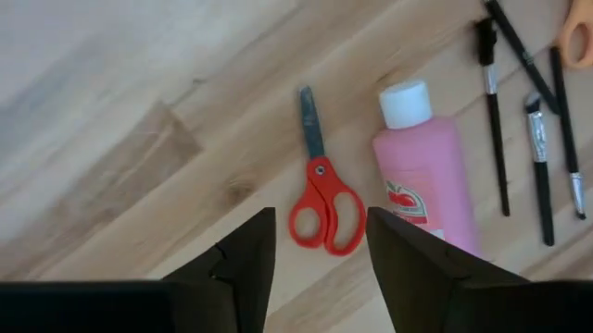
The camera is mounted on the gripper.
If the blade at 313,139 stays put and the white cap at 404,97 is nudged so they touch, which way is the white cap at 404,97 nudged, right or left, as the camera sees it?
left

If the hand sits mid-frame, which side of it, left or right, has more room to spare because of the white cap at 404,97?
left

